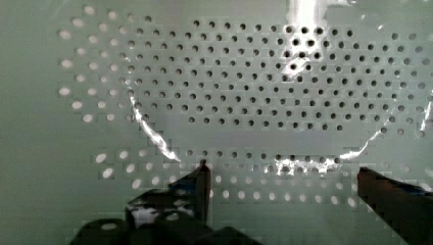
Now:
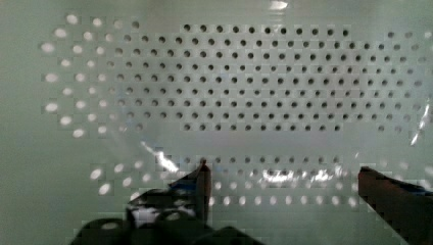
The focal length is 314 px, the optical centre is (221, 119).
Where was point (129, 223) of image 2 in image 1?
on the gripper
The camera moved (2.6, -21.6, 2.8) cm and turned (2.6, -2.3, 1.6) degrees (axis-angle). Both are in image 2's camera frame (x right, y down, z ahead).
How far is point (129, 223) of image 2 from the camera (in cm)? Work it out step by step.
Match in image 1: it moves with the camera, so can't triangulate
Estimated depth ≈ 10.1 cm
